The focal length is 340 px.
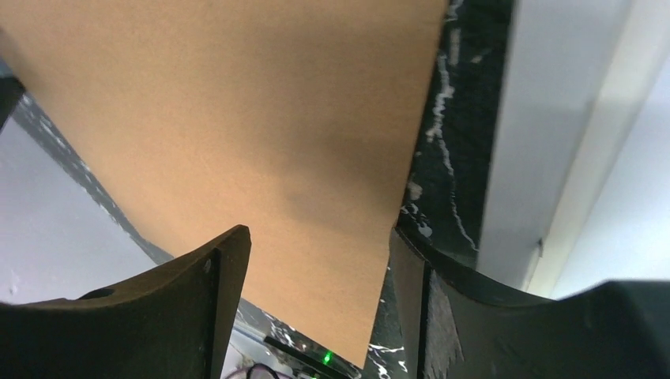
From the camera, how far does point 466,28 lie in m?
0.082

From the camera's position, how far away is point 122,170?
28.2 cm

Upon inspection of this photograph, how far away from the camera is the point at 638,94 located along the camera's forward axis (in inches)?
2.85

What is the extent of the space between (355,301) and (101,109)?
208mm

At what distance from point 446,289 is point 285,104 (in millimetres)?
89

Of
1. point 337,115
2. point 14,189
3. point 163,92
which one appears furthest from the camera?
point 14,189

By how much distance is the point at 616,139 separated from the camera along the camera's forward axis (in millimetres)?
80

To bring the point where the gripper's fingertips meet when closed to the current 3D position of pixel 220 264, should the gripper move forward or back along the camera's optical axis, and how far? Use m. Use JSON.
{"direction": "back", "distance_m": 0.039}

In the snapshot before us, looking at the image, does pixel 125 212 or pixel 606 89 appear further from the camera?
pixel 125 212

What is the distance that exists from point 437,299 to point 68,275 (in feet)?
1.706

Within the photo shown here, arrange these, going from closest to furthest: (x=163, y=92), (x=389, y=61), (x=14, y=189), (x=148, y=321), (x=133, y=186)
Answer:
(x=148, y=321) < (x=389, y=61) < (x=163, y=92) < (x=133, y=186) < (x=14, y=189)

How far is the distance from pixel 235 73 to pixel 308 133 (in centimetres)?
3.6

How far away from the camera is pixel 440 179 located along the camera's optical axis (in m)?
0.119

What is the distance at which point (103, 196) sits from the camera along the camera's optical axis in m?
0.393

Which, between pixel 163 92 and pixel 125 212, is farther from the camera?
pixel 125 212

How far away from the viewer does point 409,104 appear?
104mm

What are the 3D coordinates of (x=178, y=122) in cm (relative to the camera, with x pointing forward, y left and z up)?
(18.1, 8.3, 3.7)

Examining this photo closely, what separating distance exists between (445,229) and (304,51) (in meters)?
0.084

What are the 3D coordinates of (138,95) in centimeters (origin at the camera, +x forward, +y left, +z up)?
(18.2, 10.6, 5.3)

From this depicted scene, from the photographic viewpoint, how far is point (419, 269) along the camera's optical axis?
0.099 meters

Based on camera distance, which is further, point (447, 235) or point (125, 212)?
point (125, 212)

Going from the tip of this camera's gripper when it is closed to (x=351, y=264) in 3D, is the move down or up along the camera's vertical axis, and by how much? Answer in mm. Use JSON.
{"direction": "down", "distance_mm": 22}

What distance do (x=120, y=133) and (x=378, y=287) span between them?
19.8cm

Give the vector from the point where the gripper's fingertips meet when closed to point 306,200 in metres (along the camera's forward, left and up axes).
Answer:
(0.022, 0.006, 0.014)

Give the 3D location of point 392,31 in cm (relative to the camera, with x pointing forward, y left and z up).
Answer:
(9.1, -1.5, 4.3)

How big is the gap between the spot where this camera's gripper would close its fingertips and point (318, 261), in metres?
0.069

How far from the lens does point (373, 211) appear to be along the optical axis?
0.491 feet
